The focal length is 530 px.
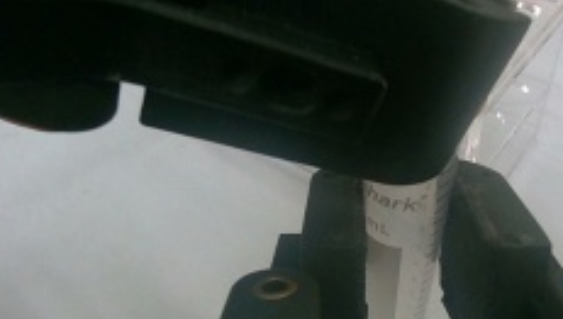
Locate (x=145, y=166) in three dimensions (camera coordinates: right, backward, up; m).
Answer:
(-0.064, -0.270, -0.004)

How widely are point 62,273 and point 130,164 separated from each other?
2.53 inches

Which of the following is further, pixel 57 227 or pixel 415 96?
pixel 57 227

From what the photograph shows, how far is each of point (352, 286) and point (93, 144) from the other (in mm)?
237

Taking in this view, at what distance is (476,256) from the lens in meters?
0.075

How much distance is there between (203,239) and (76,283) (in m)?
0.052

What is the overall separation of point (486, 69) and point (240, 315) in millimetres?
44

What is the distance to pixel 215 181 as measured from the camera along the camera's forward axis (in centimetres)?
25.7

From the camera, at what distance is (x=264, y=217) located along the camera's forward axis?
0.236 m

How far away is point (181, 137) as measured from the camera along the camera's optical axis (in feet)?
0.928

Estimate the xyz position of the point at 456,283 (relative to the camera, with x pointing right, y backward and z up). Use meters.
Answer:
(0.030, -0.085, -0.021)

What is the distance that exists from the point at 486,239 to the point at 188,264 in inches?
6.64

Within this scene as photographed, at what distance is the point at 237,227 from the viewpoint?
0.234m

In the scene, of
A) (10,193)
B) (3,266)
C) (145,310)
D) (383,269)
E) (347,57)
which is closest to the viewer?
(347,57)

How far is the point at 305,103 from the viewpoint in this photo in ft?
0.212

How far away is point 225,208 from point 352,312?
171mm

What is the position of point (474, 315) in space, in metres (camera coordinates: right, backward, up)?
(0.029, -0.076, -0.024)

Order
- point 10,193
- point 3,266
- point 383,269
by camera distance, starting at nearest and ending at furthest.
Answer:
point 383,269, point 3,266, point 10,193

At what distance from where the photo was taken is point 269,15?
2.43 inches

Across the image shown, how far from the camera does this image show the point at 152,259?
22.8 centimetres

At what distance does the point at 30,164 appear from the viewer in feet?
0.922

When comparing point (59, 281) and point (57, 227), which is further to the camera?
point (57, 227)

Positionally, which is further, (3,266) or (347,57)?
(3,266)
